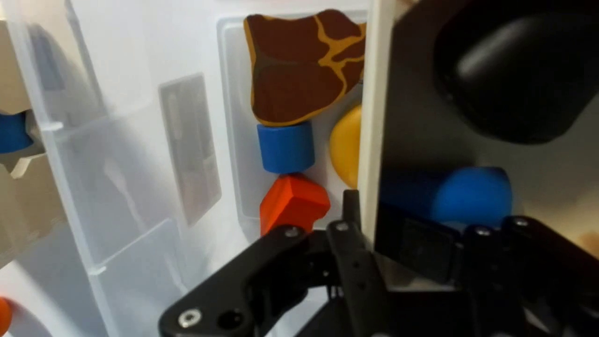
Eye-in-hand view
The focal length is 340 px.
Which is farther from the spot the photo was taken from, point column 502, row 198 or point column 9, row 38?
point column 9, row 38
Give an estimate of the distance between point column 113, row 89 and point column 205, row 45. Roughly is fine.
8 cm
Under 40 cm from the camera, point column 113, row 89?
yep
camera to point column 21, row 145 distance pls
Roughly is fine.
23 cm
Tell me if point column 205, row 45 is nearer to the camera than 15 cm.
nope
